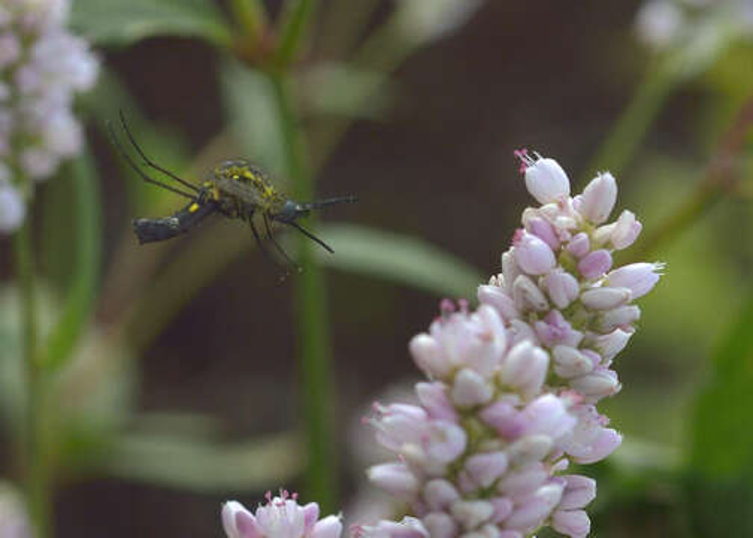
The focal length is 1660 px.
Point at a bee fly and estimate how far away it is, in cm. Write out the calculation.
Position in the image: (221, 199)
Opposite edges: (123, 157), (356, 199)
Span in the image = sqrt((356 - 123)^2 + (199 - 157)^2) = 237 px
True span ≈ 1.5 cm
Distance = focal length * true span / span in the image = 1660 * 1.5 / 237 = 10.5 cm
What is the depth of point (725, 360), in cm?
14.0
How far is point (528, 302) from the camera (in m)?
0.09
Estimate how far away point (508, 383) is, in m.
0.09
